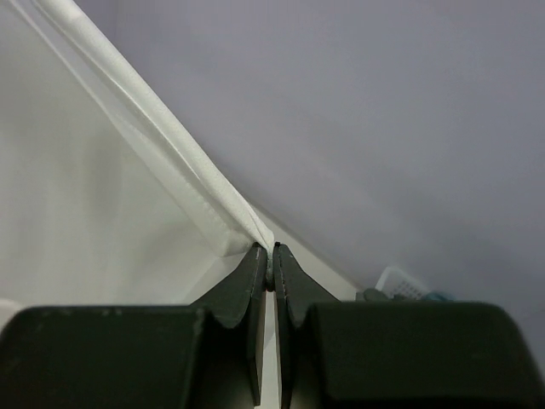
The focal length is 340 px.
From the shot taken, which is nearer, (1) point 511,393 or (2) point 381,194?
(1) point 511,393

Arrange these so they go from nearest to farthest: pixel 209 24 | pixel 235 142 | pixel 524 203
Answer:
1. pixel 524 203
2. pixel 209 24
3. pixel 235 142

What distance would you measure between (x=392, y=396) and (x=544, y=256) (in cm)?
73.1

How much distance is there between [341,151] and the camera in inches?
27.74

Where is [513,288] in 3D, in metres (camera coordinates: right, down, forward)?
(0.467, 0.163, 0.635)

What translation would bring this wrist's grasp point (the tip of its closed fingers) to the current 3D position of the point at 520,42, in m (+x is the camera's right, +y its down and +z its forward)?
(0.361, -0.252, 0.328)

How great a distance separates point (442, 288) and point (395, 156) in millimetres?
311

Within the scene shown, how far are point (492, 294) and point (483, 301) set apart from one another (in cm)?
2.6

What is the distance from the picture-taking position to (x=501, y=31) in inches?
18.99

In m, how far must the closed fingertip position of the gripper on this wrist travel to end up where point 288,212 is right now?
0.71

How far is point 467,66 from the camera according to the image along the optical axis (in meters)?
0.52

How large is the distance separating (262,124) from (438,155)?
0.38m

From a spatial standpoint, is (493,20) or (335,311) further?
(493,20)

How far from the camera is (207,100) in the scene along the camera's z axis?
843mm

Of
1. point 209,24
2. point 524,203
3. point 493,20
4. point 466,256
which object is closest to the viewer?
point 493,20

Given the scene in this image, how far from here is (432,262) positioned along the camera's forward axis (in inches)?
27.67

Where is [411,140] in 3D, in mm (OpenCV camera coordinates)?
(263, -116, 617)

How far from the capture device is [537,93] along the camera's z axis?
49.1 centimetres

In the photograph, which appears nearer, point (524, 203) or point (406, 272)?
point (524, 203)

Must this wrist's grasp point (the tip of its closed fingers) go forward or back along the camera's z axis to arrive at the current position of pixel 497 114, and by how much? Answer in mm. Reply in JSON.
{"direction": "forward", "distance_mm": 379}

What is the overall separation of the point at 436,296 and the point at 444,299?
0.052 ft

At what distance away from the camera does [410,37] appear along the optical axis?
54.7 cm

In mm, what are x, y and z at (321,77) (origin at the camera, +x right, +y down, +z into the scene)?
(102, -247, 657)

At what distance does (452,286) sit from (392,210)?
208 mm

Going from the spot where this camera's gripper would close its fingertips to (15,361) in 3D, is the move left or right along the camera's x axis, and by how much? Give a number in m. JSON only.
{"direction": "left", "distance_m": 0.023}

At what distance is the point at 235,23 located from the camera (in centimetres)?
70.6

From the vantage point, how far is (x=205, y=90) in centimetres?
83.1
